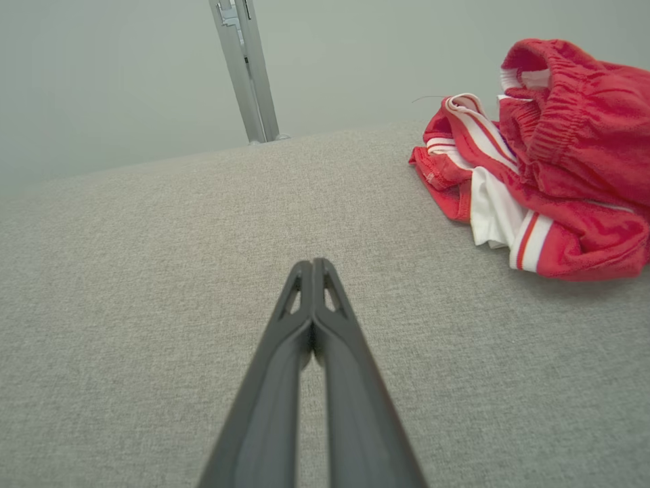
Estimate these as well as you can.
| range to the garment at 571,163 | 17.9 cm. |
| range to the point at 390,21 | 61.7 cm. |
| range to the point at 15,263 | 26.7 cm. |
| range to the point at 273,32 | 60.0 cm. |
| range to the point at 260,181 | 31.7 cm. |
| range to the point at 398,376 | 16.8 cm. |
